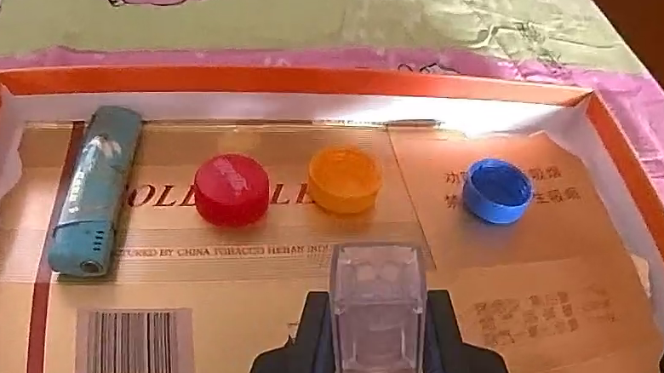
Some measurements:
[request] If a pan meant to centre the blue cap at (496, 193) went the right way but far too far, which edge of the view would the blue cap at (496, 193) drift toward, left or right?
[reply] left
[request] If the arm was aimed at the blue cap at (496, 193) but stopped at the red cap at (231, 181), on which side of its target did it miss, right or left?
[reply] left
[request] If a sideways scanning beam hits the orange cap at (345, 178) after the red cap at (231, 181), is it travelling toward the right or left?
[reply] right
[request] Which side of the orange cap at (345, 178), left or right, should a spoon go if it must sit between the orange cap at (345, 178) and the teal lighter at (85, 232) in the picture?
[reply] left
